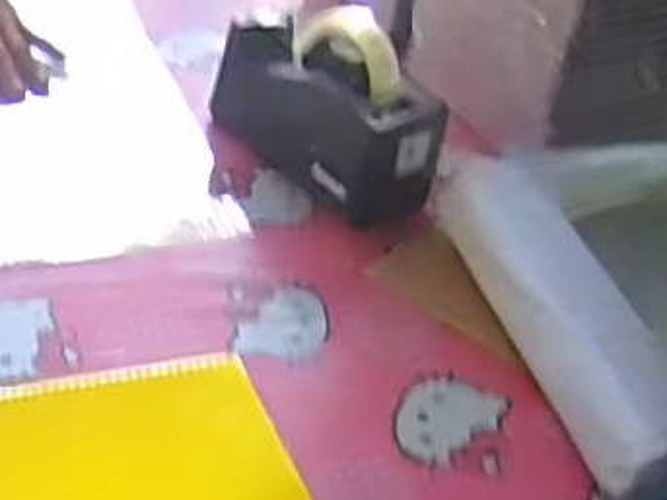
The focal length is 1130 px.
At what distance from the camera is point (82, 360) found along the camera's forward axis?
725 millimetres

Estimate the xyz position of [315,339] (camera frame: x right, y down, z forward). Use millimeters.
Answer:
(-13, 62, 777)

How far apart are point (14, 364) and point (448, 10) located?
540 millimetres

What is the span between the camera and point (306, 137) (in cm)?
90.6

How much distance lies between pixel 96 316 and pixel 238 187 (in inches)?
8.44

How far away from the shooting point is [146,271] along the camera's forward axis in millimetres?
813

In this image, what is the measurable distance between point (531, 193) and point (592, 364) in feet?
0.619

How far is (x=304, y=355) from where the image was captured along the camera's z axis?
2.507 feet

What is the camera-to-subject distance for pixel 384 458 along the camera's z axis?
0.699m

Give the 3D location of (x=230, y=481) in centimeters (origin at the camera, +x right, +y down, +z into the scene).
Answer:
(-5.7, 12.7, 61.1)

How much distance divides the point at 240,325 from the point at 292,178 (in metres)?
0.175

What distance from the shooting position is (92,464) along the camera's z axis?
0.603 meters

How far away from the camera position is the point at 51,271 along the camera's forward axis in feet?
2.583

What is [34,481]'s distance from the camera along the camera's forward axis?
585mm

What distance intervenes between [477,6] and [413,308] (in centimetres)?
32.6

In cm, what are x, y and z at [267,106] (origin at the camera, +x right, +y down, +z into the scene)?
(-5.6, -11.5, 93.0)

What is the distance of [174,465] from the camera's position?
612mm
